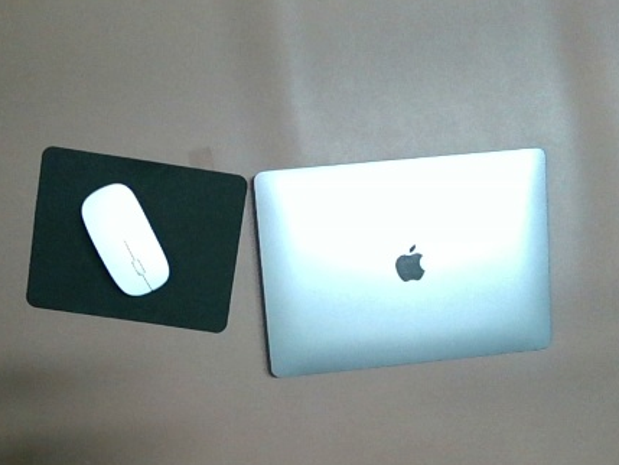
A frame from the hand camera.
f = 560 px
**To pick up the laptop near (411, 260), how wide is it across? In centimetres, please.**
Approximately 20.8 centimetres.

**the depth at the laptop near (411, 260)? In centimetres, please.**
About 57.8 centimetres.

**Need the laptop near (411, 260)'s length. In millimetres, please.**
303 millimetres.

